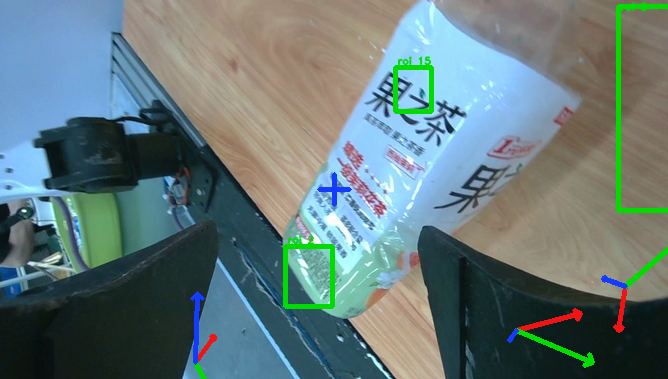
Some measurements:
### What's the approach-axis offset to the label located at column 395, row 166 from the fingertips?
2.7 cm

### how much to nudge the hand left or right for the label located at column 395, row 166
Right: 3.6 cm

